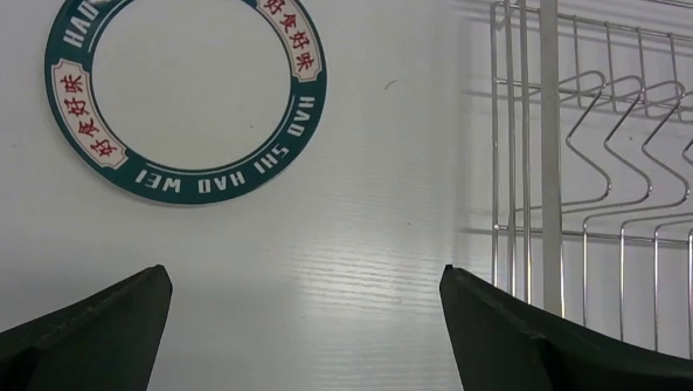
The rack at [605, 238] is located 0.313 m from the end effector's fingertips.
